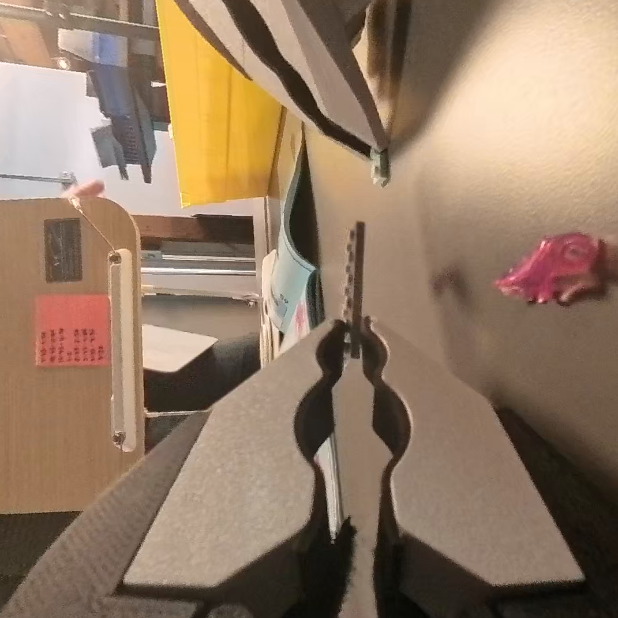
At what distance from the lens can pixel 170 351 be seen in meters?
0.879

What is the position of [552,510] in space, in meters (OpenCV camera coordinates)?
(0.039, 0.033, 0.067)

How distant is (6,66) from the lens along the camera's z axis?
556.8cm

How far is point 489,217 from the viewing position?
12.5cm

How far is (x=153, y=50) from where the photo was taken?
2.293 metres

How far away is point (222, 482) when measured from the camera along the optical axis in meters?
0.078

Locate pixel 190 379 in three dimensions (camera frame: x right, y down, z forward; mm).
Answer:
(-204, 137, 834)

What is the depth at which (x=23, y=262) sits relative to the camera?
0.556 meters

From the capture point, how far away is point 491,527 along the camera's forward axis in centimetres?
6.5

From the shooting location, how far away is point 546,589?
5.6 cm

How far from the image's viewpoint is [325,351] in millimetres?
117

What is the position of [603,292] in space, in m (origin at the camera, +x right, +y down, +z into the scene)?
(0.057, -0.002, 0.085)
